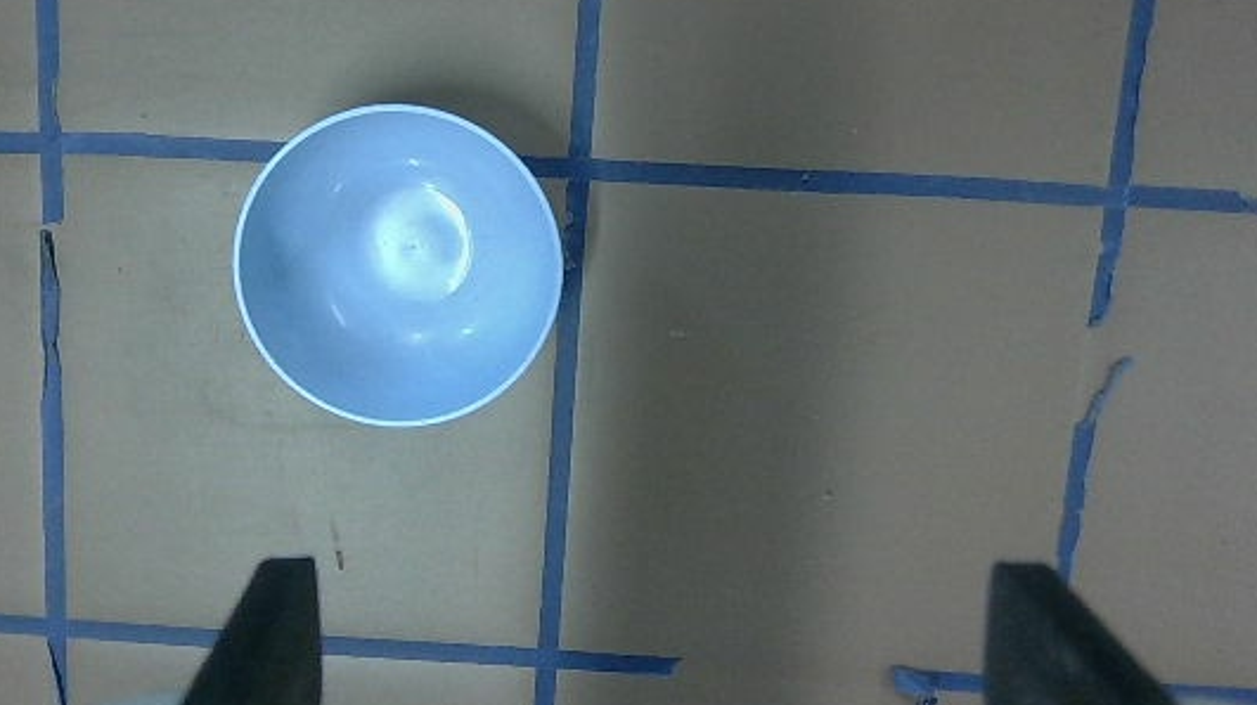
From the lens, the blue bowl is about four hundred ninety-six millimetres away.
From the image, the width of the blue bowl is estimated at one hundred thirty-three millimetres.
